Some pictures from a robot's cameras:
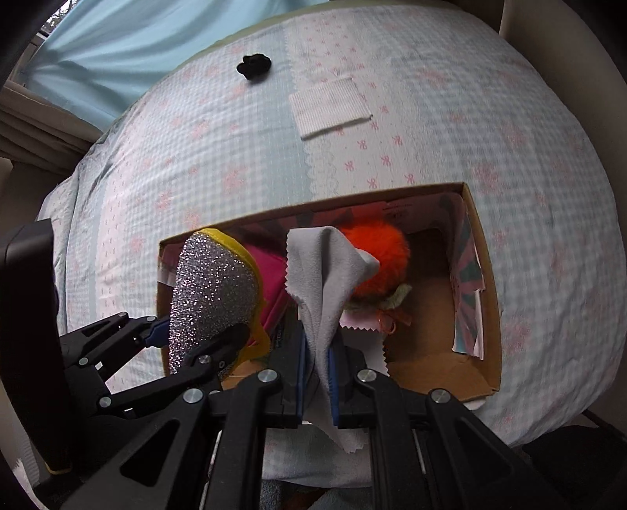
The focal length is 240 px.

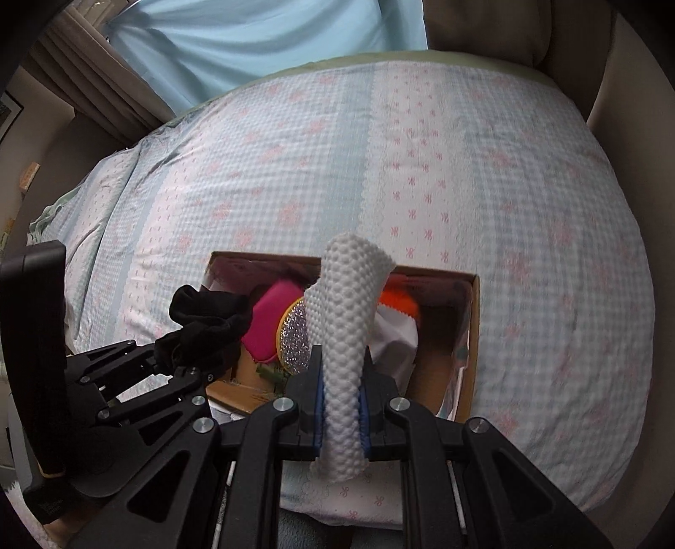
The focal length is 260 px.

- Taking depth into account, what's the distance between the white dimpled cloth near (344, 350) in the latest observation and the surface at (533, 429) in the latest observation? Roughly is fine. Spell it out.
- twenty-nine centimetres
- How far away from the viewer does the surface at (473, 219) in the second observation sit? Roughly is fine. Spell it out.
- thirty-one centimetres
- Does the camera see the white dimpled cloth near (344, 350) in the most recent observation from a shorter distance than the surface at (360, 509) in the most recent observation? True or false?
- true
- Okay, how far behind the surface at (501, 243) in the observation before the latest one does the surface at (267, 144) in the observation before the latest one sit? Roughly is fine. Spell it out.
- ten centimetres
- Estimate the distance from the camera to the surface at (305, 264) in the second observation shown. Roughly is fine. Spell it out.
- twenty-six centimetres
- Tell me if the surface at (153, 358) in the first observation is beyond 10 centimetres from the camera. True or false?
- true
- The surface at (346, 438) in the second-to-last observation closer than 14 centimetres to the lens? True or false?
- true
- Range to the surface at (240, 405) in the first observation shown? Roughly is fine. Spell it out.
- six centimetres
